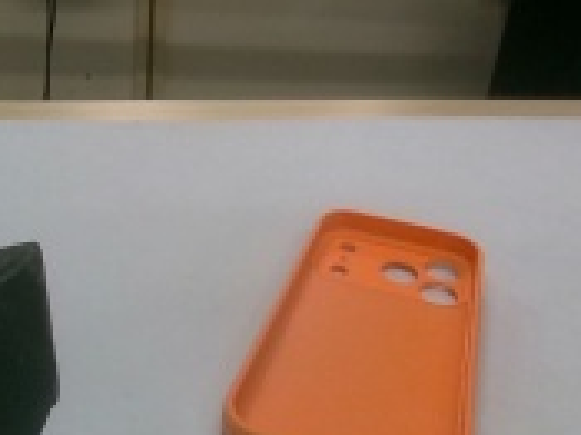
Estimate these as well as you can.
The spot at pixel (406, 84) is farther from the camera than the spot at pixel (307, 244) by 1555 millimeters.
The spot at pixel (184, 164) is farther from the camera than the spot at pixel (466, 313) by 100 millimeters.
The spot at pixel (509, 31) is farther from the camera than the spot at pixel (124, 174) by 1109 millimeters.
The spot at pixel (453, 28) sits 1838 millimeters from the camera.
